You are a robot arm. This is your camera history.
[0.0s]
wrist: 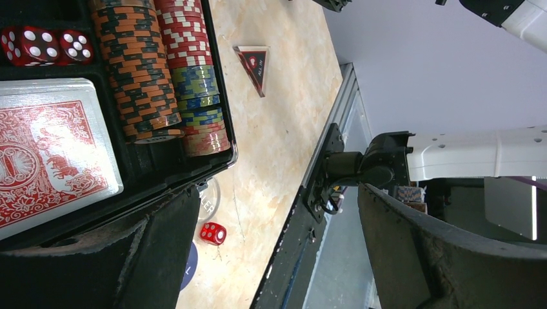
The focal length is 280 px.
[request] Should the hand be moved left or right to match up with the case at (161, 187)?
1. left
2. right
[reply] 1. left
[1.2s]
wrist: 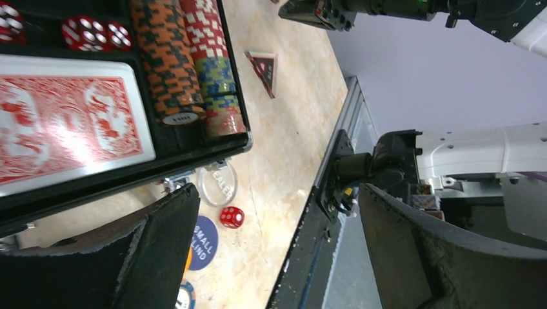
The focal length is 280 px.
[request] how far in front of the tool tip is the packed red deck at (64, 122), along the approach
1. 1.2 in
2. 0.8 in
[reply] 1. 1.2 in
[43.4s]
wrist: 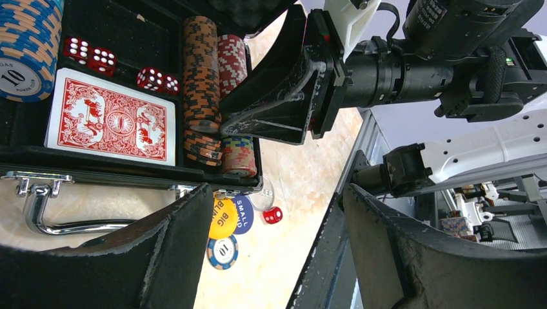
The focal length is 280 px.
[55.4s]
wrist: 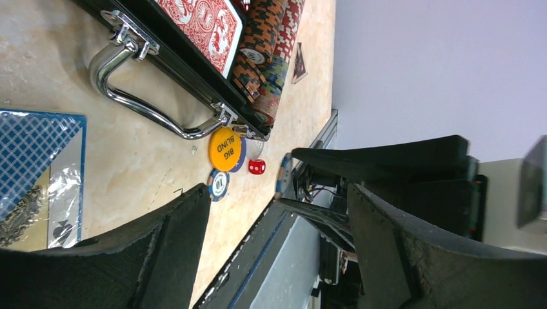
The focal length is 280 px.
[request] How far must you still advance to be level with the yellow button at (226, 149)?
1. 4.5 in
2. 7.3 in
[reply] 1. 4.5 in
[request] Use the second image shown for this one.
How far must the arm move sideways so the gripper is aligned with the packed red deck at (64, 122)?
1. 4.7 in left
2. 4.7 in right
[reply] 1. 4.7 in left
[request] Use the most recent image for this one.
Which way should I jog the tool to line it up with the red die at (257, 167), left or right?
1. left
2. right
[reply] 1. left
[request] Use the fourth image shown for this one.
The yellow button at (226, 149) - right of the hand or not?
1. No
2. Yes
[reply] 1. No
